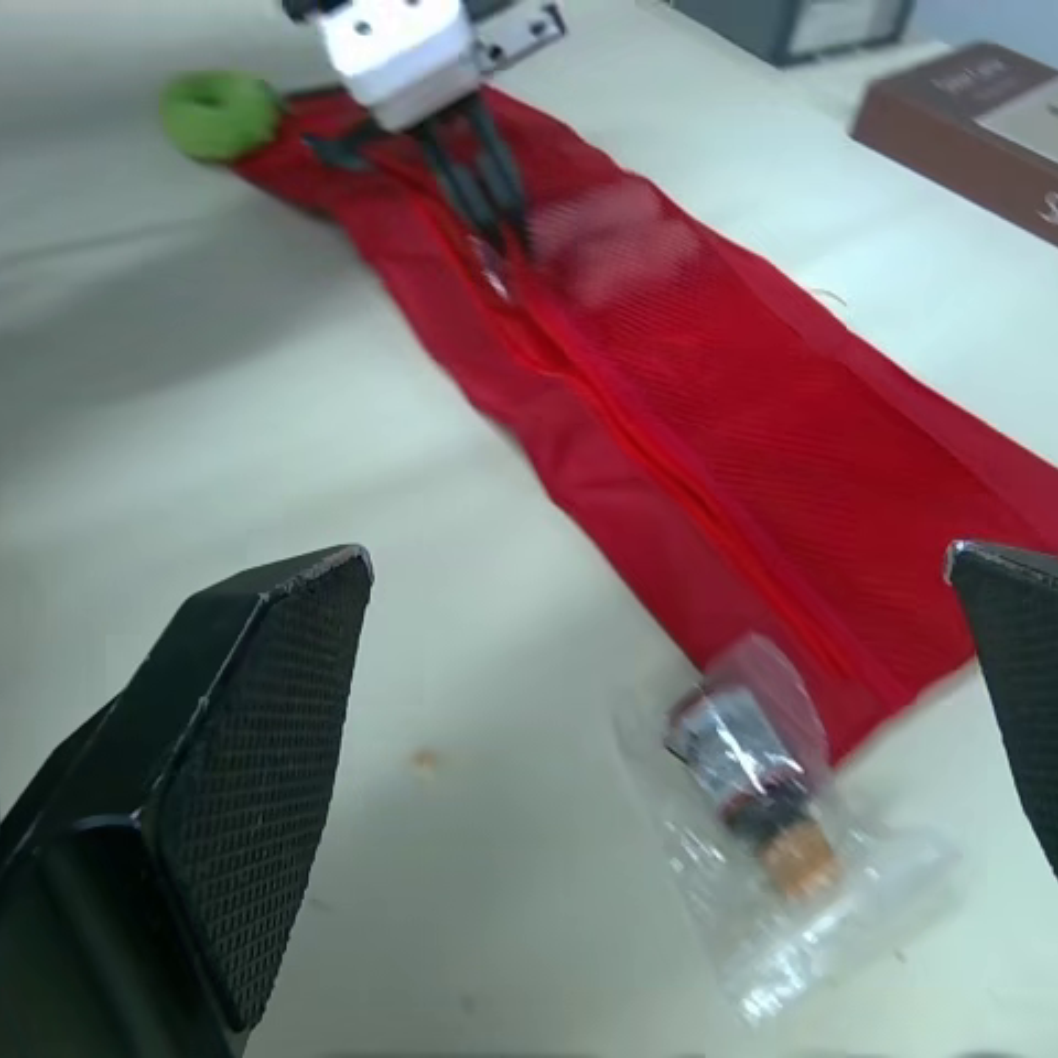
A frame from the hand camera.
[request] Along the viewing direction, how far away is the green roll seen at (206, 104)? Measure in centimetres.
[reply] Close to 45.5 centimetres.
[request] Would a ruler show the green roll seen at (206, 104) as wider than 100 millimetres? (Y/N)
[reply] N
